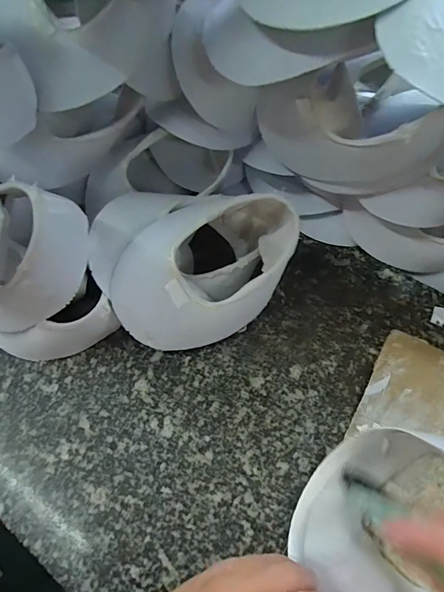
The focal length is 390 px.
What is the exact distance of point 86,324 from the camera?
1.087 feet

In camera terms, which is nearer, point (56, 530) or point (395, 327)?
point (56, 530)

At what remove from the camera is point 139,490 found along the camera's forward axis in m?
0.310

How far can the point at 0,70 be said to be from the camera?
261 millimetres

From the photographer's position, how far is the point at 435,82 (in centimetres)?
21.3

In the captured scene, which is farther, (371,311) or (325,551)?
(371,311)

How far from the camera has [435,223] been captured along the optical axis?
365mm

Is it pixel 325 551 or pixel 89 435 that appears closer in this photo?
pixel 325 551

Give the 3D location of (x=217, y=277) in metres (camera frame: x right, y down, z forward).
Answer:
(-0.004, -0.017, 0.354)

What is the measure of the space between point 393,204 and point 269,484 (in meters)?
0.269

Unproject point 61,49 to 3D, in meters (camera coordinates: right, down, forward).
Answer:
(-0.118, -0.182, 0.290)

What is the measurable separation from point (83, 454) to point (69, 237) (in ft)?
0.580

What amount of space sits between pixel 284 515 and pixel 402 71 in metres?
0.306

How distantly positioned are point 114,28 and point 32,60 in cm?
6.3

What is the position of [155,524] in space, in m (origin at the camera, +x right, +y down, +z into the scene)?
(-0.050, 0.173, 0.299)

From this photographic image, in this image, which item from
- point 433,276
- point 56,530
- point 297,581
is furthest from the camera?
point 433,276

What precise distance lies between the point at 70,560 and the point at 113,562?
0.104 ft

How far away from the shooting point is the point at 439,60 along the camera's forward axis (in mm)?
213

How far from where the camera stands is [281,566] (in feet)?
0.779

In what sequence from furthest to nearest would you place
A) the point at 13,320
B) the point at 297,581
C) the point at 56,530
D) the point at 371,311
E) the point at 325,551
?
the point at 371,311 → the point at 13,320 → the point at 56,530 → the point at 325,551 → the point at 297,581

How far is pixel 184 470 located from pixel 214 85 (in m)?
0.316

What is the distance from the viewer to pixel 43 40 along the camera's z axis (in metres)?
0.287

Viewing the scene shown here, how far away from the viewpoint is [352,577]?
0.261m
